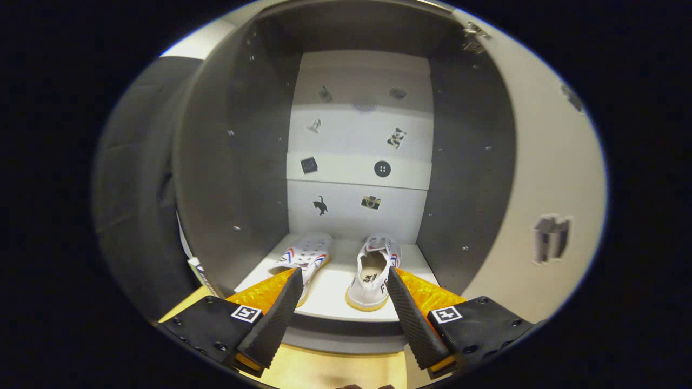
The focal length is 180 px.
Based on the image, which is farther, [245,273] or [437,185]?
[437,185]

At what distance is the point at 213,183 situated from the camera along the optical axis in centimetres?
17.6

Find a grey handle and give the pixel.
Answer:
(550, 237)

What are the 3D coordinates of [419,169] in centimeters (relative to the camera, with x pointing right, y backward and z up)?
(15.7, -37.8, 8.4)

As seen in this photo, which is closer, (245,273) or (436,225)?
(245,273)

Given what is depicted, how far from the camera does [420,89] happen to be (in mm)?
325

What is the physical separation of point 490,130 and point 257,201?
37.9cm

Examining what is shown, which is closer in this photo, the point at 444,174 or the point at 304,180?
the point at 444,174

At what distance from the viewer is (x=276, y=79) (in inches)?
9.84

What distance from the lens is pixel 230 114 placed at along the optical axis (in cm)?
17.3

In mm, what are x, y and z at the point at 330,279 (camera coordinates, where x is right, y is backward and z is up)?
(-36, -279, -155)

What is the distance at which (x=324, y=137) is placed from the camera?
0.379 metres

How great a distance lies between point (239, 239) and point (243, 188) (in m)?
0.095

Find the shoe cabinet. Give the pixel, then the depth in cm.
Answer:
(227, 161), 19.6 cm

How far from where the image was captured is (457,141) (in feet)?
0.804

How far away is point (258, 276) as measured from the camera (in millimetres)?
255

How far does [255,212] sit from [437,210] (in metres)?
0.347

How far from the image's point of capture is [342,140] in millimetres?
378

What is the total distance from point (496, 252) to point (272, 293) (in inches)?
8.09
